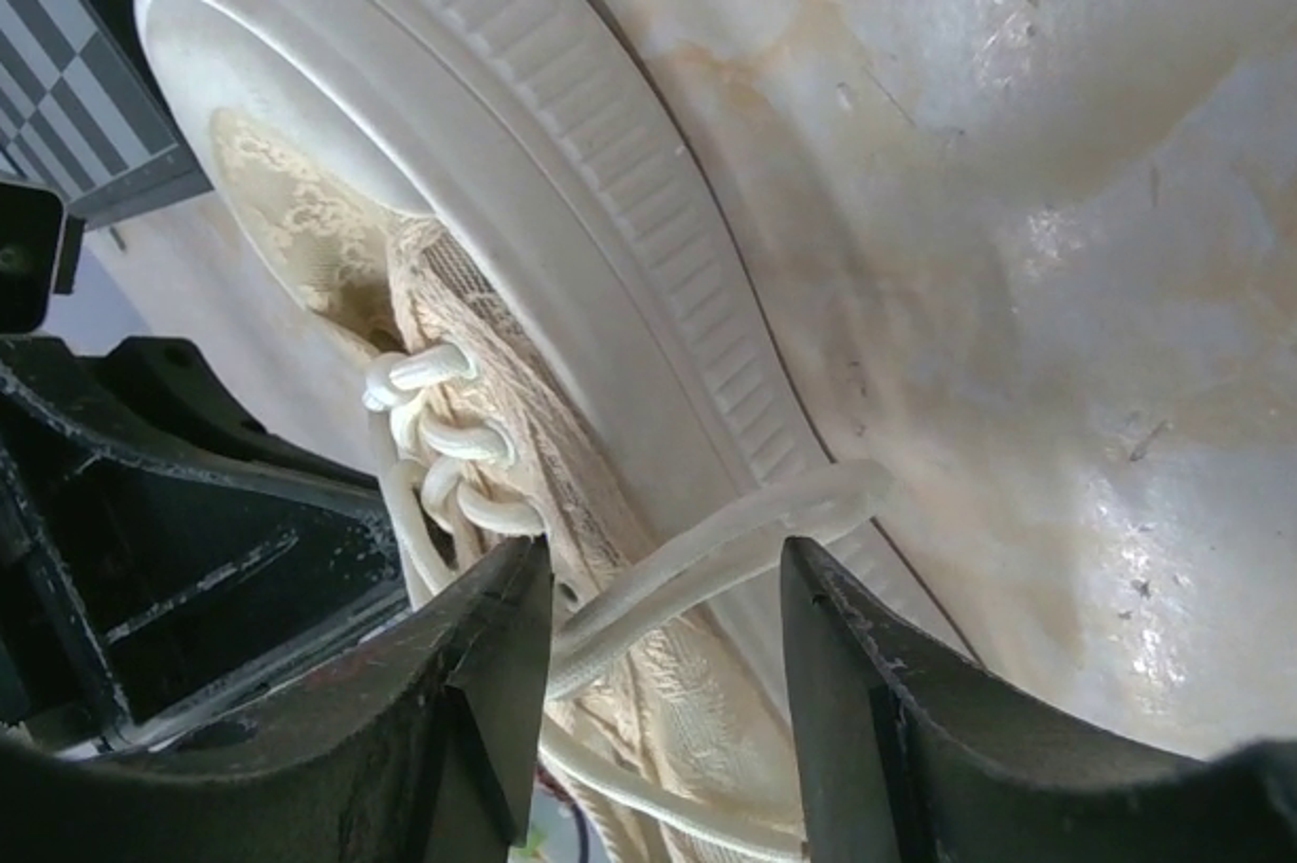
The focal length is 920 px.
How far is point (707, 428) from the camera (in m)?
0.158
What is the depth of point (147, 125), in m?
0.287
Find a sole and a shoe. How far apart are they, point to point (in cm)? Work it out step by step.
Sole: at (388, 28), depth ≈ 13.2 cm
Shoe: at (417, 113), depth ≈ 13.3 cm
Gap in the image plane ≈ 1.3 cm
Depth gap = 13.3 - 13.2 = 0.1 cm
Total distance = √(gap in the image plane² + depth gap²) = √(1.3² + 0.1²) = 1.3 cm
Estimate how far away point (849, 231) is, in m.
0.143
